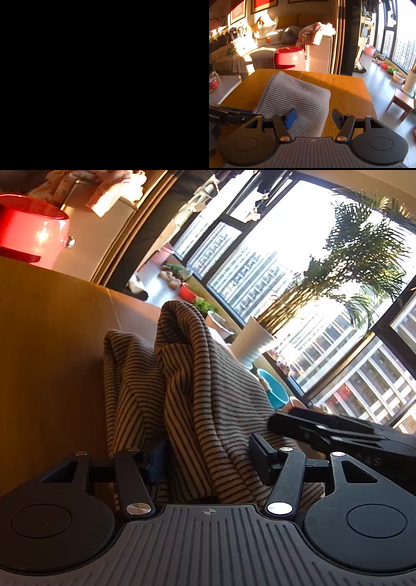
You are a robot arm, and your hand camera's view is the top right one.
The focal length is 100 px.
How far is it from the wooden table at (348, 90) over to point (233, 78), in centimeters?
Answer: 87.8
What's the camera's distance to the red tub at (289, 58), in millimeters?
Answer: 621
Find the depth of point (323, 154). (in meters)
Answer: 0.042
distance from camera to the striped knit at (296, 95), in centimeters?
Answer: 16.8
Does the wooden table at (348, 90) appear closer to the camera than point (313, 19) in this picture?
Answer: Yes
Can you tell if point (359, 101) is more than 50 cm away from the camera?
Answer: No
